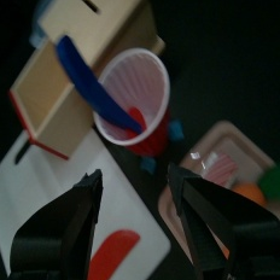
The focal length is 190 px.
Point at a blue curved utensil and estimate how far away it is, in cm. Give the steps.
Location: (86, 83)
Endpoints: (85, 98), (101, 84)
Size in pixels = √((101 − 85)² + (98 − 84)²) = 21 px
True size ≈ 2.5 cm
Distance from the camera = focal length × true size ÷ size in pixels = 190 × 2.5 ÷ 21 = 22.6 cm
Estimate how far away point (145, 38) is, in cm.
30.9
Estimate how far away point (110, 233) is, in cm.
30.9
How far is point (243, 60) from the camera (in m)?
0.30
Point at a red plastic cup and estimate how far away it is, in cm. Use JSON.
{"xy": [134, 91], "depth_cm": 28.7}
